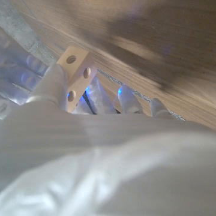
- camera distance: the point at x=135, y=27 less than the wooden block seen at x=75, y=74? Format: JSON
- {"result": false}
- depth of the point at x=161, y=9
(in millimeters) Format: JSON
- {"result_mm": 114}
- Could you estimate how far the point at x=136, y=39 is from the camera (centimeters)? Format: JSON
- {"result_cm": 16.4}
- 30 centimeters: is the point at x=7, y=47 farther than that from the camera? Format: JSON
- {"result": false}
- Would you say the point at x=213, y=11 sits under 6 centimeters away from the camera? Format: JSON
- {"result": false}
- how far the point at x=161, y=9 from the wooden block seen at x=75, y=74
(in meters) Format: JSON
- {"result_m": 0.091}
